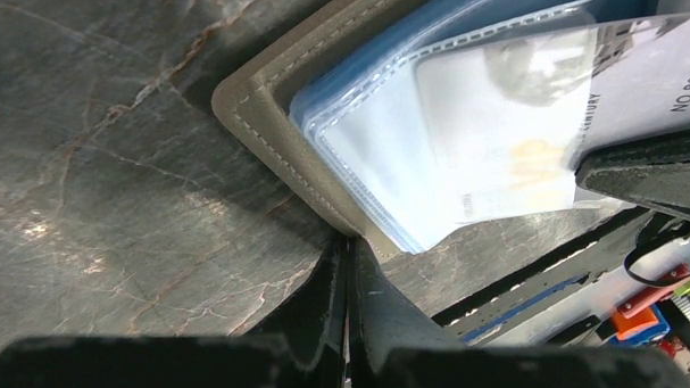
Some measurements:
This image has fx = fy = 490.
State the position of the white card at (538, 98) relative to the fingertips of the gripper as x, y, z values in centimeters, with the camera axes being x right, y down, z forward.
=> (3.7, -3.4, -5.6)
